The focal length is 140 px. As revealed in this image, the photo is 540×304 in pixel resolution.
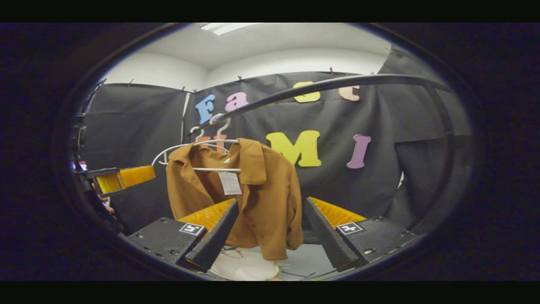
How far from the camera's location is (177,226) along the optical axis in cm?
7.7

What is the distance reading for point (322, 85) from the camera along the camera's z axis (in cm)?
14.6

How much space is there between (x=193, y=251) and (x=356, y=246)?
0.095 metres

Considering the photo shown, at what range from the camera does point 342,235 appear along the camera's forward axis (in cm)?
7.0

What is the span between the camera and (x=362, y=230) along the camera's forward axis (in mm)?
68

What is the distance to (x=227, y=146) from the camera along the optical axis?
3.322ft

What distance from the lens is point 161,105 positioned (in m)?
0.912

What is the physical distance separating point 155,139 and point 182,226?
1.243m

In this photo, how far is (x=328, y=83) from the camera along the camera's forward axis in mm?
139

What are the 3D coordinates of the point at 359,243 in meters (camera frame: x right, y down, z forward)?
(0.056, 0.053, 0.055)

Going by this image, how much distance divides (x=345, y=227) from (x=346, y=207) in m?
1.082

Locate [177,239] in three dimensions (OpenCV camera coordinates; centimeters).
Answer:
(-5.6, 5.3, 6.2)

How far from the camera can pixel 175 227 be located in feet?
0.245
